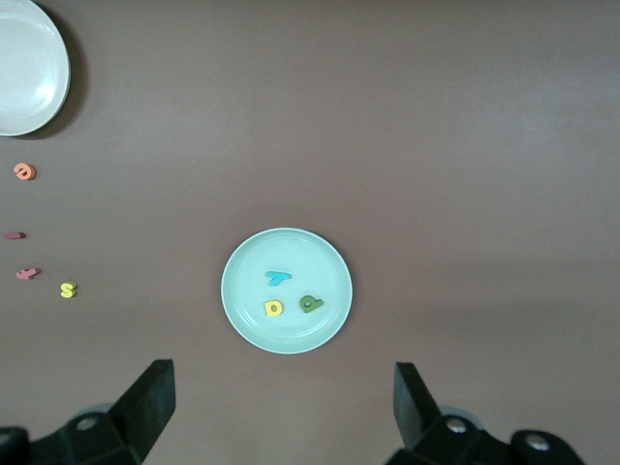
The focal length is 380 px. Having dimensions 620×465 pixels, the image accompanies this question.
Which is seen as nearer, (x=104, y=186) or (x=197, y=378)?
(x=104, y=186)

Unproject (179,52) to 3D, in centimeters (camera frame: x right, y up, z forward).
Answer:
(-19.3, 26.4, 54.2)

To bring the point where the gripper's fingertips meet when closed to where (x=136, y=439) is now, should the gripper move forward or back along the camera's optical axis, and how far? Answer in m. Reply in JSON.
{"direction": "back", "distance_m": 0.047}

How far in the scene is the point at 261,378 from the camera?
0.618 meters

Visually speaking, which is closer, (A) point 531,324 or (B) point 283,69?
(B) point 283,69

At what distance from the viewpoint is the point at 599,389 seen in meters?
0.592

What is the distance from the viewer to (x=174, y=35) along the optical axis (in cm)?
53.9

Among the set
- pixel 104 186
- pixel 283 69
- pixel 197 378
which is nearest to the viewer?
pixel 283 69

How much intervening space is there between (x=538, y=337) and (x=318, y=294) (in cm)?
35.2

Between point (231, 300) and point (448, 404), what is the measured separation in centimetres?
39.0

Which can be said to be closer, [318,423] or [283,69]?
[283,69]

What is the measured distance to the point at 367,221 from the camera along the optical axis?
569mm

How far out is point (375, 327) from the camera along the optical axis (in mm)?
595

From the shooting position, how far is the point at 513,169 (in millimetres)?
547

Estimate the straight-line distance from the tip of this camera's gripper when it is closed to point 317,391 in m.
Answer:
0.496

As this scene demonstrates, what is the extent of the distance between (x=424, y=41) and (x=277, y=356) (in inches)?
20.67

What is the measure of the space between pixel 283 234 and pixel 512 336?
394mm

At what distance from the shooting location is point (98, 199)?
22.94 inches

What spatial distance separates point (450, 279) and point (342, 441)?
0.328 metres

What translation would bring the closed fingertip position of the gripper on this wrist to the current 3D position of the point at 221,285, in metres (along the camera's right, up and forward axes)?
(-0.127, -0.018, 0.404)

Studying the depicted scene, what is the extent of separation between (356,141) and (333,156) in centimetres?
4.0

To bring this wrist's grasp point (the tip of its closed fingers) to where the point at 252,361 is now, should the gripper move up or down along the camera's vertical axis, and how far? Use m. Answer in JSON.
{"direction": "down", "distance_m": 0.150}

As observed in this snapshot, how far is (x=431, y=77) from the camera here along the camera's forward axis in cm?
53.2

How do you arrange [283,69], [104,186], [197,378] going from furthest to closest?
[197,378] > [104,186] > [283,69]

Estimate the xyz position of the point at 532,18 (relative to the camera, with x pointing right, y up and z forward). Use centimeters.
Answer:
(30.5, 29.8, 51.4)

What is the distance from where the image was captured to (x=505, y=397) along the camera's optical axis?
60.2cm

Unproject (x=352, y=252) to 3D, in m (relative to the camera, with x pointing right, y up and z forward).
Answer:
(0.061, -0.028, 0.578)
